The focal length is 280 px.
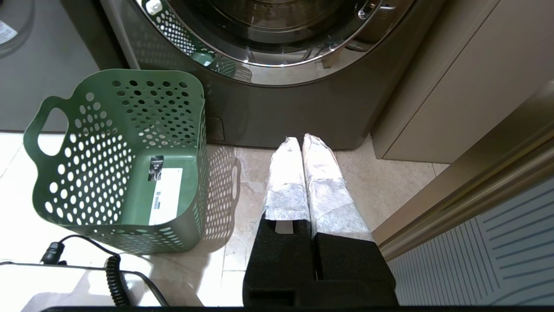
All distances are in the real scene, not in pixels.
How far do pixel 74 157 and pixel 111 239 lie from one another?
0.196 meters

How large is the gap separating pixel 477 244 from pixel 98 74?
0.762 metres

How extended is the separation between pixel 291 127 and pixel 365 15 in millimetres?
365

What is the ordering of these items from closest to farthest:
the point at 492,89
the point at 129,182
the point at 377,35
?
the point at 377,35, the point at 492,89, the point at 129,182

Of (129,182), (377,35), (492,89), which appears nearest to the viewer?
(377,35)

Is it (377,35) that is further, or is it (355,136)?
(355,136)

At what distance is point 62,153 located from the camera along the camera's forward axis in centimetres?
54.9

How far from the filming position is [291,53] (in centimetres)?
60.6

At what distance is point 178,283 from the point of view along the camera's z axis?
0.691m

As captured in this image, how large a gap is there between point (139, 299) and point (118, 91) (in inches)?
19.41

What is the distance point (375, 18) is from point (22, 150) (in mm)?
1047

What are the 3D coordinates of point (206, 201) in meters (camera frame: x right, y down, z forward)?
(-0.207, 0.127, 0.804)

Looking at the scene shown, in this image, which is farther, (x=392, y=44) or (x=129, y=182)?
(x=129, y=182)

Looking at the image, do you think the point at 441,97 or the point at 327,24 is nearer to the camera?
the point at 327,24

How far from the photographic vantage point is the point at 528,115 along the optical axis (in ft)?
0.999

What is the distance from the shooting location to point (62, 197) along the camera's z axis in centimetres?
54.5

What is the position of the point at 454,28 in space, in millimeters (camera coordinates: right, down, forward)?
(359, -262, 569)

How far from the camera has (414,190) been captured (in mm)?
890

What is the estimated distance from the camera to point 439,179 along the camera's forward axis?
46.2 centimetres

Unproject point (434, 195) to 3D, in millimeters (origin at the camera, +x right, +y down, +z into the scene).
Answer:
(266, 66, 477)

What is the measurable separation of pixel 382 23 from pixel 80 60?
685mm

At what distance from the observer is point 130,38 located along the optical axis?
0.603 m

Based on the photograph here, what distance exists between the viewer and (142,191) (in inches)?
31.56
